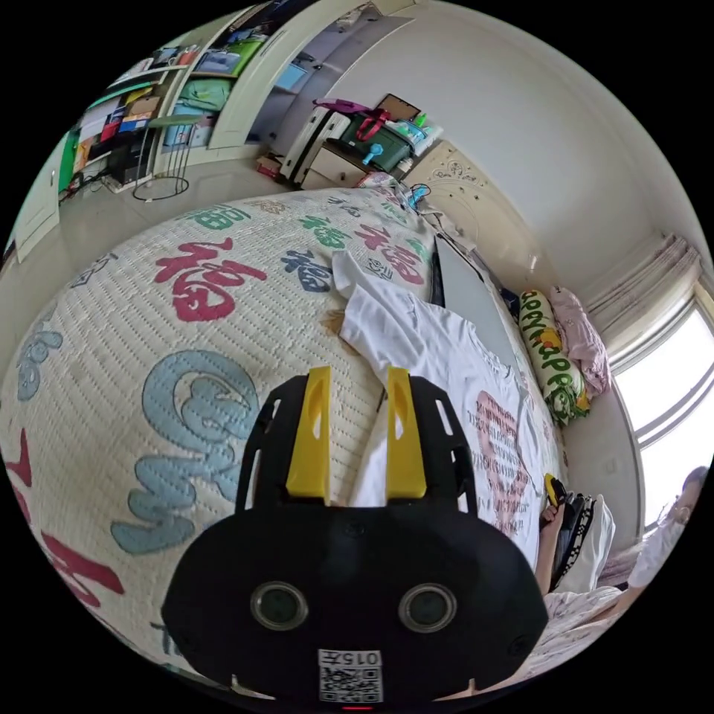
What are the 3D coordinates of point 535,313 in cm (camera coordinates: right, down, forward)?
(206.8, -59.6, 188.8)

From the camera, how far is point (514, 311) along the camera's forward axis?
217.8cm

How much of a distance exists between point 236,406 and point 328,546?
0.781ft

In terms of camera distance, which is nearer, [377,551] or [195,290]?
[377,551]

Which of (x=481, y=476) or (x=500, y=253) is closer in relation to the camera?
(x=481, y=476)

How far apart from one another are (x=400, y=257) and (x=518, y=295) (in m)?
2.850

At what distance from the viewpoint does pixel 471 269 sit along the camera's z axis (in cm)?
165.8

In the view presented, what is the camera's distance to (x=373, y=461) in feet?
0.947

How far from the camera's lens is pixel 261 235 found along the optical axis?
38.7 centimetres

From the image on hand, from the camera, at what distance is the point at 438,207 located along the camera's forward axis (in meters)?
2.072

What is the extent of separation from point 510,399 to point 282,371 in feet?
2.705

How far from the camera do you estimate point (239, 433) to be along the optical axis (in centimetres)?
21.9

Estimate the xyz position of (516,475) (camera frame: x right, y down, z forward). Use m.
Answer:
(0.497, 0.350, 0.489)

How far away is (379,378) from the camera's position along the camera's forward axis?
0.366 m

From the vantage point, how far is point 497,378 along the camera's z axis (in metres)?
0.686

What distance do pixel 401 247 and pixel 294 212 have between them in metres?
0.506

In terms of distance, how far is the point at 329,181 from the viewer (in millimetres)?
1694

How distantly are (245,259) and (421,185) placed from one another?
2.151 metres

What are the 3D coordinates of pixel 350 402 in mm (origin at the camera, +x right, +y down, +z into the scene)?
(-13, 61, 328)

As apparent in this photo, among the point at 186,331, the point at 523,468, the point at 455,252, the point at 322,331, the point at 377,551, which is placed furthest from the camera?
the point at 455,252

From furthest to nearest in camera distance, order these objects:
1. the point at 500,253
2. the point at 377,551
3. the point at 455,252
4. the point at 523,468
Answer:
the point at 500,253 → the point at 455,252 → the point at 523,468 → the point at 377,551

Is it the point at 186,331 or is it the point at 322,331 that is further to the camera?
the point at 322,331

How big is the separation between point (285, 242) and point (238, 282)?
0.190m
